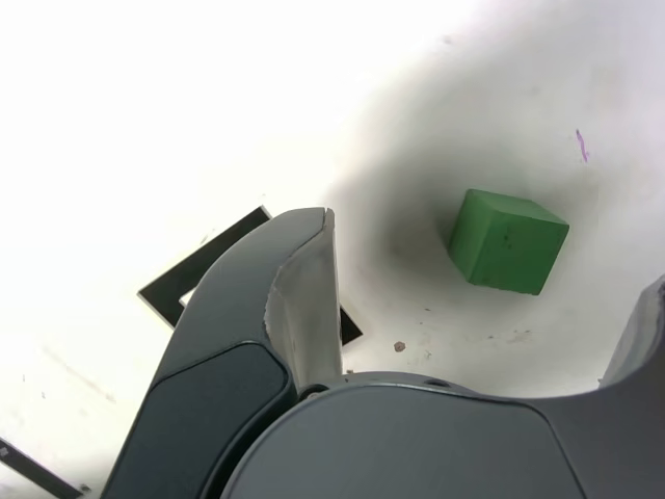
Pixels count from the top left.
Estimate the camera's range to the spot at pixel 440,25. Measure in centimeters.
around 19.3 cm
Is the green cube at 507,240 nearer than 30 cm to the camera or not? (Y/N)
Y
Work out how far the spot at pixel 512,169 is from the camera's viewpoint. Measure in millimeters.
around 222 mm
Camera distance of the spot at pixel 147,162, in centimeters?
around 21.6 cm
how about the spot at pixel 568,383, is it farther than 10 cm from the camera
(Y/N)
Y
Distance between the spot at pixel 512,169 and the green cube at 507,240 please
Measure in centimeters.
around 5.0 cm
